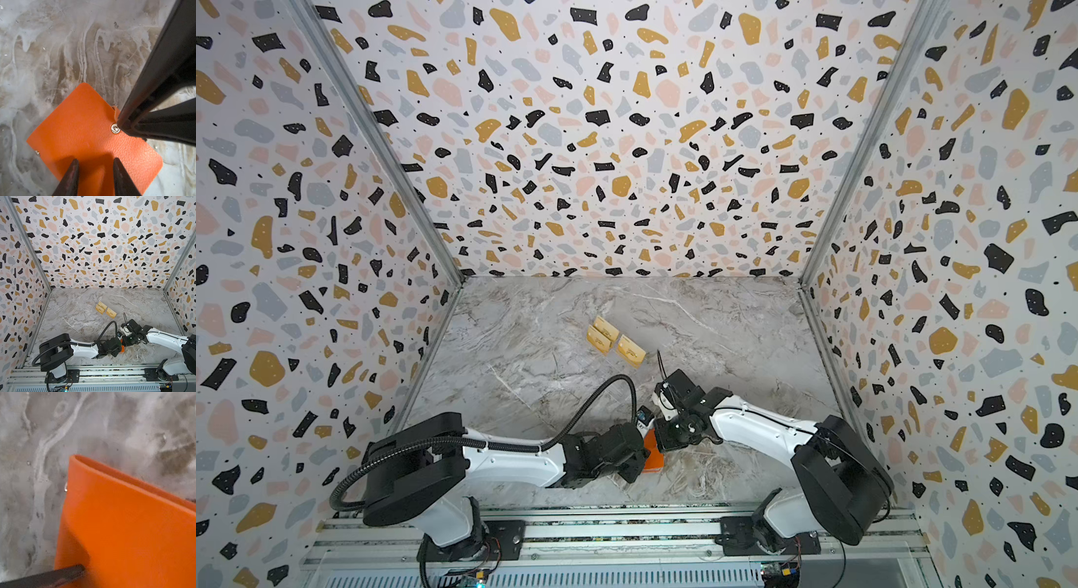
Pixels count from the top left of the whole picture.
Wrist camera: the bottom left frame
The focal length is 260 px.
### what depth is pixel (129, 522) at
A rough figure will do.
10 centimeters

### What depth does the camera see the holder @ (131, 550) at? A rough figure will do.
10 centimeters

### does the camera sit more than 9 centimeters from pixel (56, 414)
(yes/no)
yes

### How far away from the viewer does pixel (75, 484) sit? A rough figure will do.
12 centimeters

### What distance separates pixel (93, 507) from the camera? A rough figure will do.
11 centimeters

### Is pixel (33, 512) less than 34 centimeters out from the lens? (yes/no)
yes

